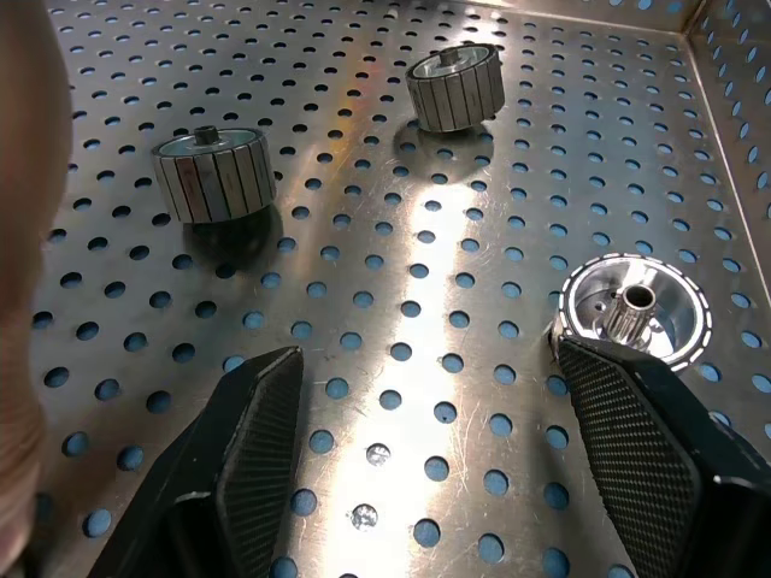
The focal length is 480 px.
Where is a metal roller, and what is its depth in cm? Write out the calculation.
Location: (215, 175)
Edges: (160, 184), (269, 162)
Size in pixels = √((269 − 160)² + (184 − 162)²) = 111 px
Physical size ≈ 3.4 cm
Depth = focal length × physical size / size in pixels = 480 × 3.4 / 111 = 14.7 cm
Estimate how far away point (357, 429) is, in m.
0.12
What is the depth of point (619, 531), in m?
0.08
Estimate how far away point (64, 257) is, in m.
0.15
